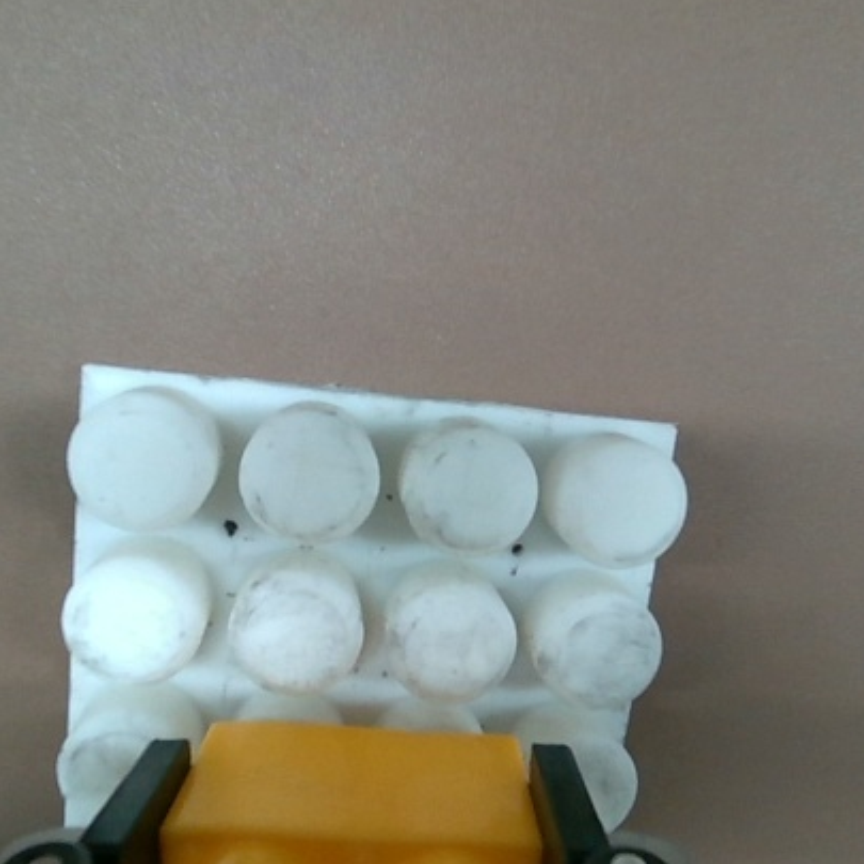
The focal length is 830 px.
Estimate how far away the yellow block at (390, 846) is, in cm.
12.3
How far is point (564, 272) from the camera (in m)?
0.180
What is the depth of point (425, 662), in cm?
15.7
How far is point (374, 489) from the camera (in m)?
0.152
